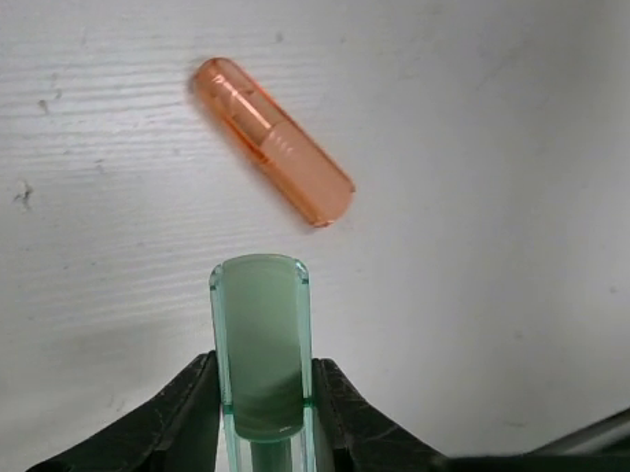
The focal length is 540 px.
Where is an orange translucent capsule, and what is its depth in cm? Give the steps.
Pixel: (295, 163)
Edge pixels: (204, 63), (341, 214)
Apparent span = √((341 − 204)² + (214 − 63)²) = 204 px
True span ≈ 8.5 cm
Distance from the camera = focal length × true span / apparent span = 540 × 8.5 / 204 = 22.5 cm
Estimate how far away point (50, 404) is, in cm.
20.6
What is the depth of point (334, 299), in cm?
25.8
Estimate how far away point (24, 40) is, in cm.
19.3
